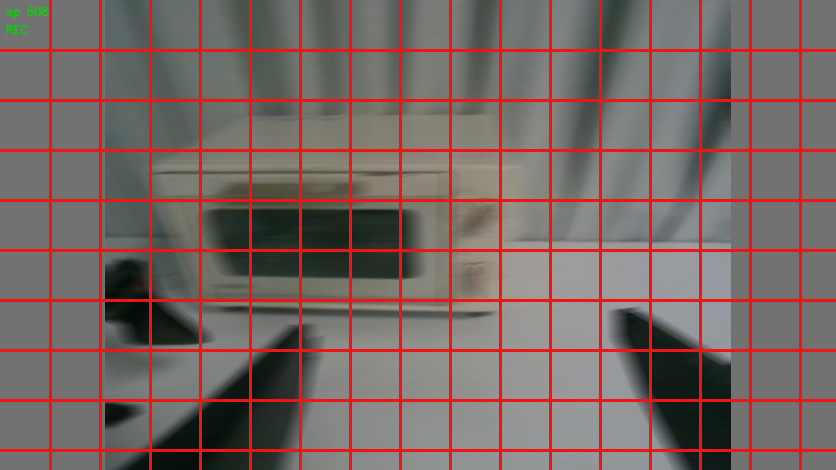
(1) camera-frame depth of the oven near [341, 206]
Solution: 35.9 centimetres
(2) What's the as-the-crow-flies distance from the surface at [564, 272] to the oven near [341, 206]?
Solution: 35.4 centimetres
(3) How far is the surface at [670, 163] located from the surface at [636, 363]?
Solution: 56.2 centimetres
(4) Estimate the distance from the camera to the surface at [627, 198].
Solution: 57.5 centimetres
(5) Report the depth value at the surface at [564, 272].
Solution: 56.0 centimetres
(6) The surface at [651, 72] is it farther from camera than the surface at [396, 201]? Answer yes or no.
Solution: Yes
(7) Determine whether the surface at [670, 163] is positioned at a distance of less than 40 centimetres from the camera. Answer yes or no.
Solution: No
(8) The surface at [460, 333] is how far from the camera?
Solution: 45.8 centimetres
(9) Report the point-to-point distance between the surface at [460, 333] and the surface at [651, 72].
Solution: 39.1 centimetres
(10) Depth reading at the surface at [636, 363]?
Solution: 9.6 centimetres
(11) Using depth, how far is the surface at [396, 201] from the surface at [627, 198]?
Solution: 38.5 centimetres
